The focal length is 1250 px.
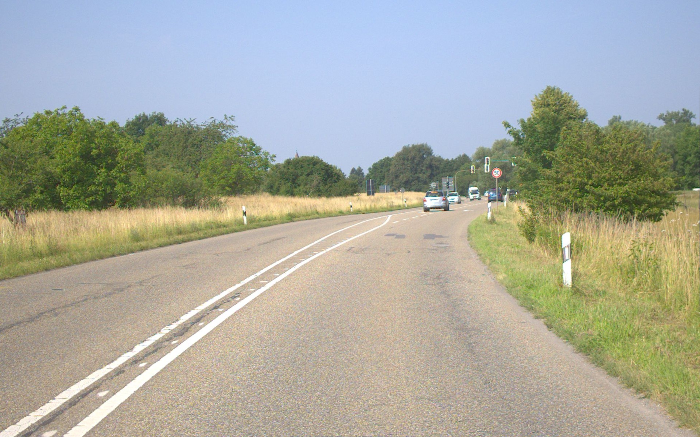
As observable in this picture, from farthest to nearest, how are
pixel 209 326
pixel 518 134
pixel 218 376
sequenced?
1. pixel 518 134
2. pixel 209 326
3. pixel 218 376

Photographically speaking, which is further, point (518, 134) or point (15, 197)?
point (518, 134)

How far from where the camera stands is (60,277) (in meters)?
22.5

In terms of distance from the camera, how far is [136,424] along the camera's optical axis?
8.44 metres

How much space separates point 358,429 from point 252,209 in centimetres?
4782

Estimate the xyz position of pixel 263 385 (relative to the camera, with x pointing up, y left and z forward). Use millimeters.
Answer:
(-1401, 695, 10297)

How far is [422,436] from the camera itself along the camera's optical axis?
26.9ft

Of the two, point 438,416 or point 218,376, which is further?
point 218,376

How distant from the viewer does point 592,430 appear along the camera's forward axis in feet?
27.8

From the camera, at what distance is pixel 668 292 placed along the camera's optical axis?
65.1 feet

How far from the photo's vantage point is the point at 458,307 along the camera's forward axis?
1811 cm

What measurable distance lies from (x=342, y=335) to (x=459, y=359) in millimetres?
2202

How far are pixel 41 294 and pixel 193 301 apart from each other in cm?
246

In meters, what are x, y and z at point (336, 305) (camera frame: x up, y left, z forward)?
(-1.30, 0.16, 17.77)

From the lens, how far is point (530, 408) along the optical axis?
9.35m

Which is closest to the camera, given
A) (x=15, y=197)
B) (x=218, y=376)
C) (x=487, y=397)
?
(x=487, y=397)

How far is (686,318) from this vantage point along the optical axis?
54.2 feet

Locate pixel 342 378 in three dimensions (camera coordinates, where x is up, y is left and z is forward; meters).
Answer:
(-1.40, 0.05, 10.68)

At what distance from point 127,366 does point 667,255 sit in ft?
40.2

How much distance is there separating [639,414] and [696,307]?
24.0 ft

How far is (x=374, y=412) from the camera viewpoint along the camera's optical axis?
29.7 ft

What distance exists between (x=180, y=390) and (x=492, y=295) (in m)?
11.1

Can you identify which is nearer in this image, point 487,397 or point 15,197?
point 487,397
